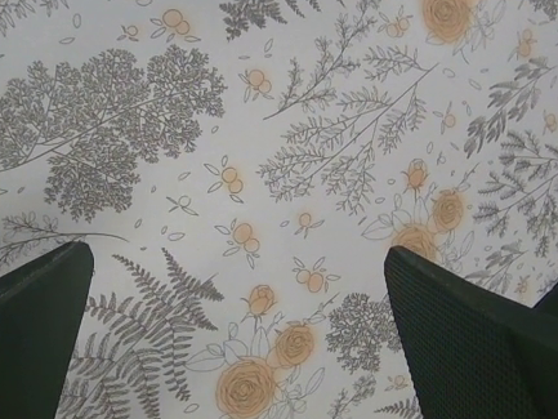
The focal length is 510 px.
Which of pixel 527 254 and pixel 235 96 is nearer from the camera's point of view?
pixel 235 96

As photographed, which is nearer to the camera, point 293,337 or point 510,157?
point 293,337

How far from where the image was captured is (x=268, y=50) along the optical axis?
30.6 cm

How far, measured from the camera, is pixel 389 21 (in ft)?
1.11

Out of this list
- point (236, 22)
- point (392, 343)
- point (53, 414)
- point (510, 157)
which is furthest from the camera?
point (510, 157)

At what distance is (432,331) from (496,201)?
0.31 m

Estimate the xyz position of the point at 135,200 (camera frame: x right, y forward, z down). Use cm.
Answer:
(-8.1, 28.1, -0.5)

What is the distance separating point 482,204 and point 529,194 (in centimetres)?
4.7

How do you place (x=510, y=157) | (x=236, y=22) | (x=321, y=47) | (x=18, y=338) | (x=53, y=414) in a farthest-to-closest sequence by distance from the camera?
1. (x=510, y=157)
2. (x=321, y=47)
3. (x=236, y=22)
4. (x=53, y=414)
5. (x=18, y=338)

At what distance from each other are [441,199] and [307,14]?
0.16 meters

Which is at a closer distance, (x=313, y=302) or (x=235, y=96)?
(x=235, y=96)

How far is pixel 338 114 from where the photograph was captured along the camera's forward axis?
330 mm

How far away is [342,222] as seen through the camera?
337 mm

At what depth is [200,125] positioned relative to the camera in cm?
29.3

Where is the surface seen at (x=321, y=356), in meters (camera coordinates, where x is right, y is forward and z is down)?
(0.028, 0.340, 0.097)

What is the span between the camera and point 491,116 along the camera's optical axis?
1.255ft

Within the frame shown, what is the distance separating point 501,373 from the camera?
0.09 metres

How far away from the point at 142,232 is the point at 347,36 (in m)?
0.18

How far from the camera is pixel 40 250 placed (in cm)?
26.2

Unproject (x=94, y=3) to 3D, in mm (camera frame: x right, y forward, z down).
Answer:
(-100, 262, -112)

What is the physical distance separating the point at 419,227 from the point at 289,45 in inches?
6.12

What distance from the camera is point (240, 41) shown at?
0.30 meters

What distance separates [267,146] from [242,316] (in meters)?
0.11
